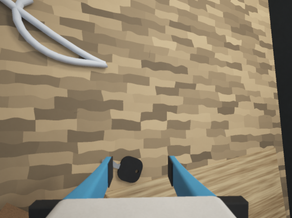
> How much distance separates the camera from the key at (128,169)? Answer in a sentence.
The camera is separated from the key at (128,169) by 18.9cm.
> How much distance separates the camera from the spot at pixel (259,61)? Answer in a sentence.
The camera is separated from the spot at pixel (259,61) by 31.1cm.
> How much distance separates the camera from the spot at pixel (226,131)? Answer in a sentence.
The camera is separated from the spot at pixel (226,131) by 25.9cm.
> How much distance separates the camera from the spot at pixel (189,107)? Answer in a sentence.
The camera is separated from the spot at pixel (189,107) by 23.5cm.
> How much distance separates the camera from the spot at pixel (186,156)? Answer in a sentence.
The camera is separated from the spot at pixel (186,156) by 22.4cm.
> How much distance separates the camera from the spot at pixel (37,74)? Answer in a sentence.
The camera is separated from the spot at pixel (37,74) by 16.5cm.
